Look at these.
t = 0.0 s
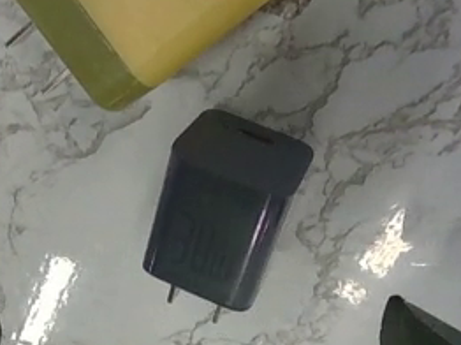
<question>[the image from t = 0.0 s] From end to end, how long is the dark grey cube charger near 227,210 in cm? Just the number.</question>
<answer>4.1</answer>
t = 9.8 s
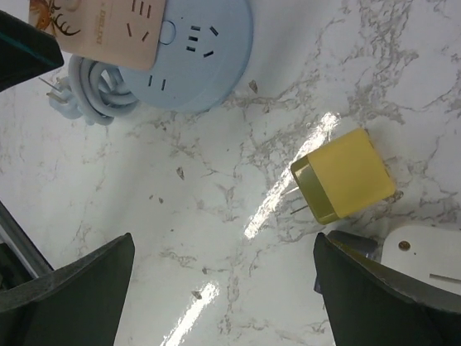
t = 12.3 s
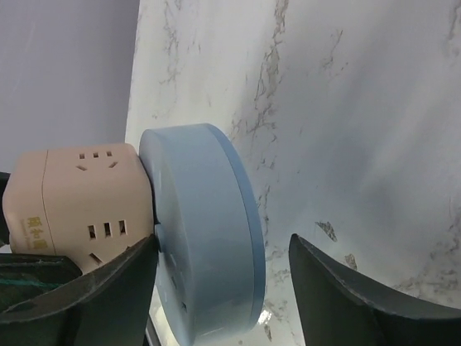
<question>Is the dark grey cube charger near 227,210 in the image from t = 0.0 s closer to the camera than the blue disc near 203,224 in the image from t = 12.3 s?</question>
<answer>no</answer>
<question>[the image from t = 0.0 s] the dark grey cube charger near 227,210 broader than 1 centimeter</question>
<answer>yes</answer>
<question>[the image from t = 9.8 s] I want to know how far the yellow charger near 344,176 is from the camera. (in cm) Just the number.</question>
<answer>17.5</answer>
